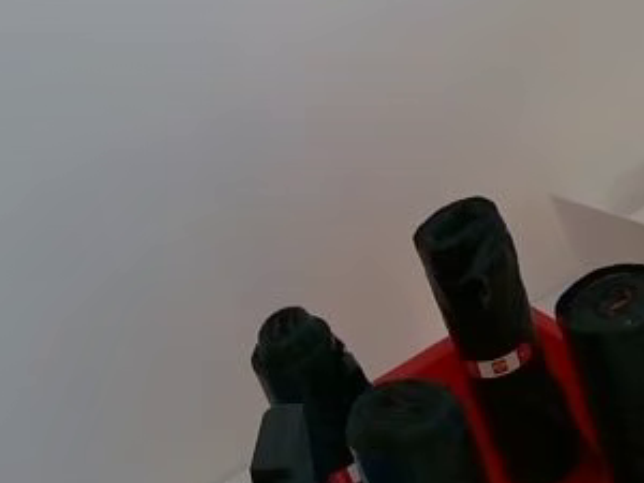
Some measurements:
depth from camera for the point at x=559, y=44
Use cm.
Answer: Somewhere near 57.2 centimetres.
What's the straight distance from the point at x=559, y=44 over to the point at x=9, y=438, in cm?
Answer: They're about 42.2 centimetres apart.
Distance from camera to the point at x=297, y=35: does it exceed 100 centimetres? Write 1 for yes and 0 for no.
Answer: 0
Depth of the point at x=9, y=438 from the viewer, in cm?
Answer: Looks like 51.4 centimetres.
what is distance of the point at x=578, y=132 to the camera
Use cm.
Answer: That's 59.9 centimetres.
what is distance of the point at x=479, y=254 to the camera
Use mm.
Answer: Roughly 388 millimetres from the viewpoint.
